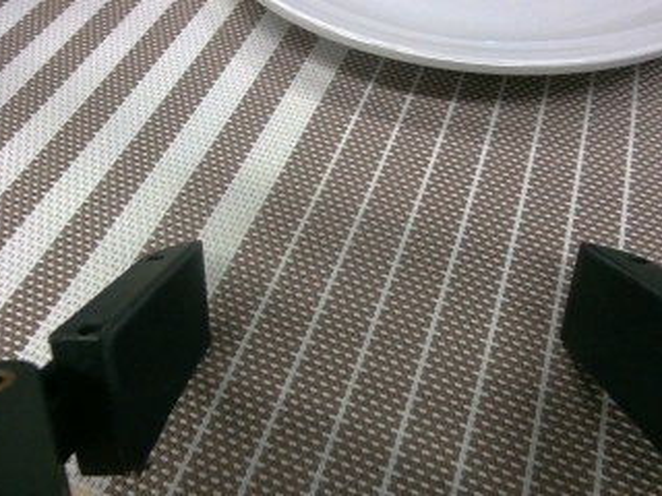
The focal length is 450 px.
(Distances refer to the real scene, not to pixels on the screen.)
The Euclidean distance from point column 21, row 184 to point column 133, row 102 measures 1.5 inches.
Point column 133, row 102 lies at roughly 5.4 inches from the camera.
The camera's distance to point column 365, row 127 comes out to 5.1 inches.
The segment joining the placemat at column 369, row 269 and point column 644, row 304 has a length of 2.2 inches.
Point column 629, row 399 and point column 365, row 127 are 3.6 inches apart.
